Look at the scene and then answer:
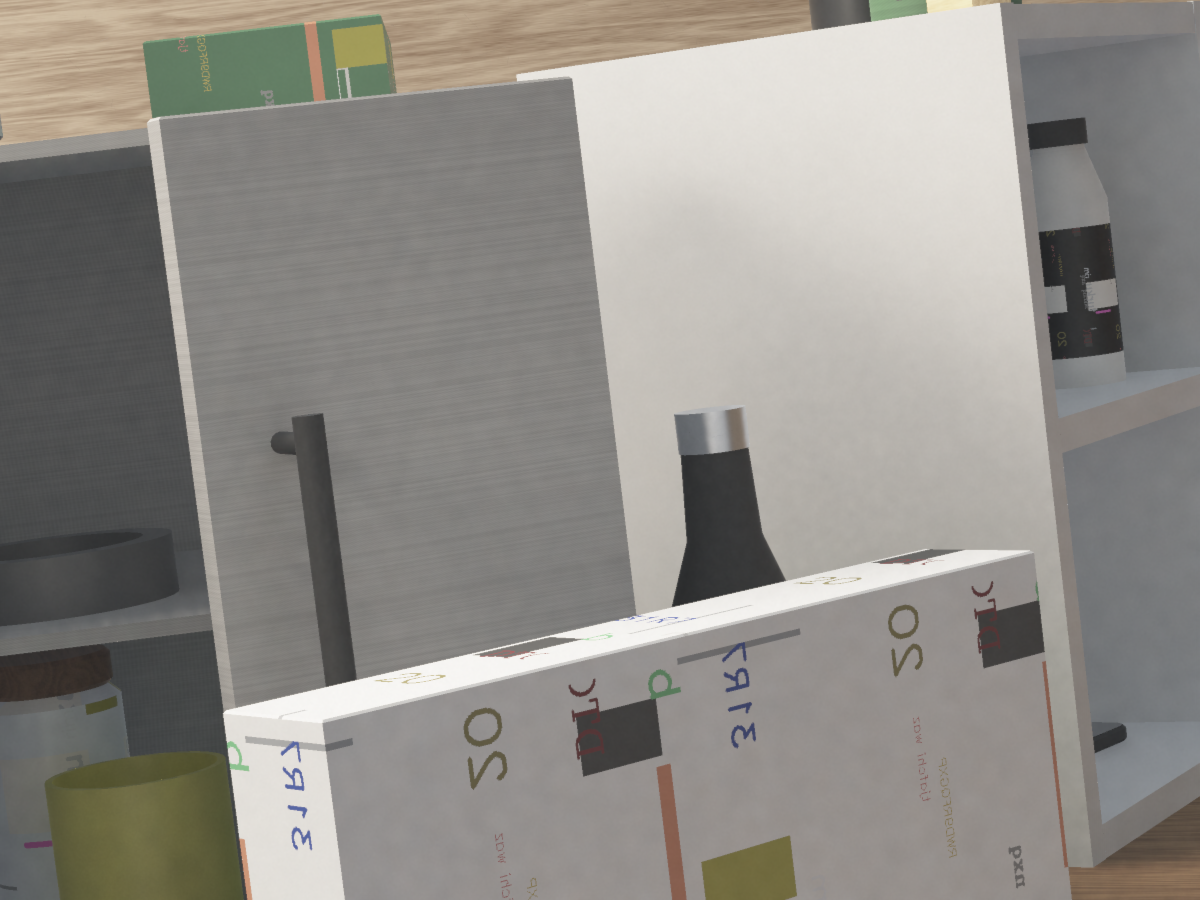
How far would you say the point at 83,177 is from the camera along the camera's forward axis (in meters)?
1.38

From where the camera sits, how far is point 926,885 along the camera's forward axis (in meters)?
1.01

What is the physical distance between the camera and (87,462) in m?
1.39

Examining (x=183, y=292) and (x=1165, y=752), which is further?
(x=1165, y=752)

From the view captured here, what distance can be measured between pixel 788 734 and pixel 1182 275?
0.68 meters

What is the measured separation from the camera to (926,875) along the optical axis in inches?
39.85

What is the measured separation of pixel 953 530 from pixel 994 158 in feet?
0.56

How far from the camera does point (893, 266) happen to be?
1.39 m

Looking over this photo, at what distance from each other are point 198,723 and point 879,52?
434mm

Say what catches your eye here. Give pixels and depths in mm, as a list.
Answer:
- bottle (1076, 257): 1537 mm

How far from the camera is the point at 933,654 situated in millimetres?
1016

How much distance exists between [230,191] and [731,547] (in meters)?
0.30

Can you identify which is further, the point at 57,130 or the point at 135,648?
the point at 57,130

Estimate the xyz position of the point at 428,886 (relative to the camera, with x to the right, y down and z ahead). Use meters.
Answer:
(-0.049, 0.126, 0.885)

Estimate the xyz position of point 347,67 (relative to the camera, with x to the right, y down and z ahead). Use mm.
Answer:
(-97, -147, 1177)

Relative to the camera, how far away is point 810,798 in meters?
0.98

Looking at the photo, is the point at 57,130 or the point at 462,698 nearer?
the point at 462,698

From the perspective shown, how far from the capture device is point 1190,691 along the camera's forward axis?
5.286ft
